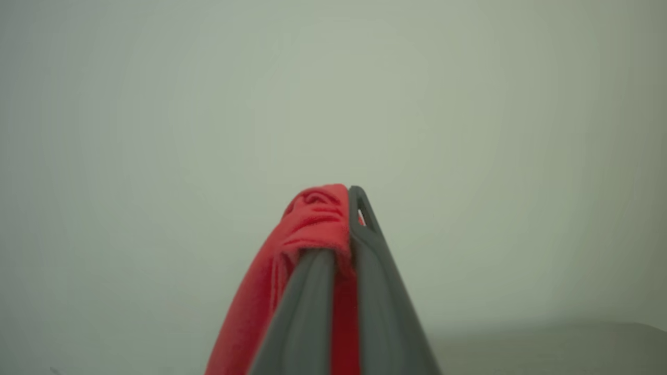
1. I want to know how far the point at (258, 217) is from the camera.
526 millimetres
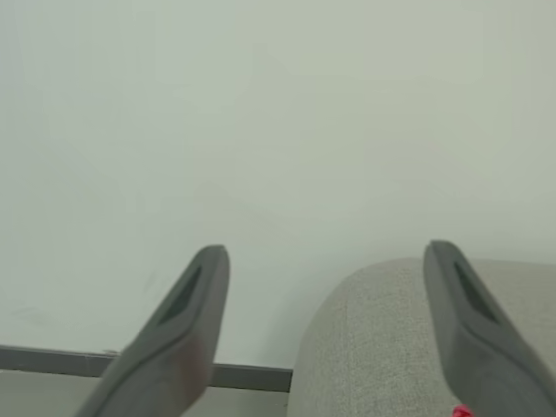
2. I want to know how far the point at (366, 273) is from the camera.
427 millimetres
